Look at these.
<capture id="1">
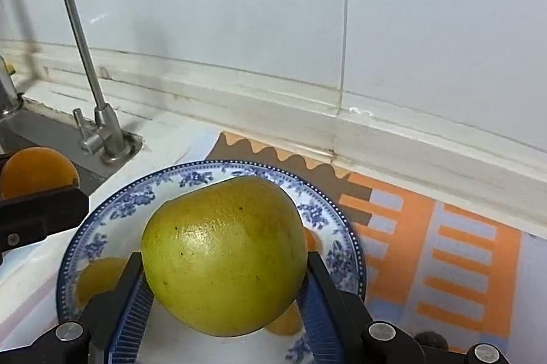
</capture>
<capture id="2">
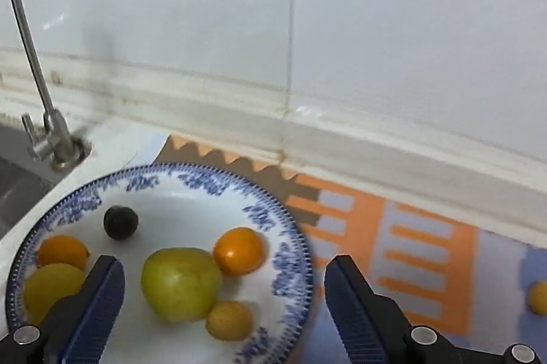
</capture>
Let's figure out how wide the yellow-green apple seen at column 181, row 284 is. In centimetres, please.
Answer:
About 4.8 centimetres
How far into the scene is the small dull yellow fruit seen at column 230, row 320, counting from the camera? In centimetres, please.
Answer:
About 20.5 centimetres
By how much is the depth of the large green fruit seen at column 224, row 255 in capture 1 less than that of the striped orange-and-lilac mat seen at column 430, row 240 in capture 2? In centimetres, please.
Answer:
16.9 centimetres
